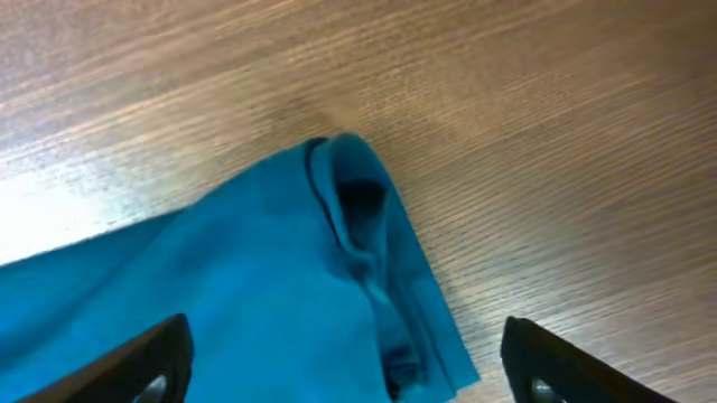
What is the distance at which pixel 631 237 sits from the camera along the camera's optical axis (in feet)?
0.611

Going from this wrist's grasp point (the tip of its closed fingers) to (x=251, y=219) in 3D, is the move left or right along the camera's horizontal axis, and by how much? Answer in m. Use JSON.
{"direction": "left", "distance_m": 0.051}

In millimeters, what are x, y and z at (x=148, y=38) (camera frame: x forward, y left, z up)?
(177, 102, 80)

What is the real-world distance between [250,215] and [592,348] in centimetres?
19.2

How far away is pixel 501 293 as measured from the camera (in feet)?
0.619

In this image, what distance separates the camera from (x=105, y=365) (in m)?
0.065

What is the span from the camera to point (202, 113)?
18.1 centimetres

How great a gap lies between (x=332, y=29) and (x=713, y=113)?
0.195m

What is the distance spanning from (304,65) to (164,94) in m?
0.071

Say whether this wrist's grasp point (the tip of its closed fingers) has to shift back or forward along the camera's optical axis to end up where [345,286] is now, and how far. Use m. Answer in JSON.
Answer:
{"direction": "forward", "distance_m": 0.088}

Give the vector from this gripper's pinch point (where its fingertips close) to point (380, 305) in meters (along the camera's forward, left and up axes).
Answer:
(0.088, -0.013, -0.018)

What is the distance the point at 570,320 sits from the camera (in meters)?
0.190

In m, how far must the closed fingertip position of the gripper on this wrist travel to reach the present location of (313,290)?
0.093

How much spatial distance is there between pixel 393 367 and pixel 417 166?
4.16 inches

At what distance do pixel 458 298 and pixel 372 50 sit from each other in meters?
0.133

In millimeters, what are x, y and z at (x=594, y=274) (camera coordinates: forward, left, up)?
(188, -125, -39)

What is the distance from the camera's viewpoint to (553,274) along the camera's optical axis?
0.188 metres

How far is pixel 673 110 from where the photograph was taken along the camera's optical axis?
181mm

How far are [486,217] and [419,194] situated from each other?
3.7 cm

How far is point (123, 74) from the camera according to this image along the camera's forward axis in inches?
7.04

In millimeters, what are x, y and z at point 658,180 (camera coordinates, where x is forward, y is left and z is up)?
(184, -155, 10)

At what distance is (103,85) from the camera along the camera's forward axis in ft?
0.588
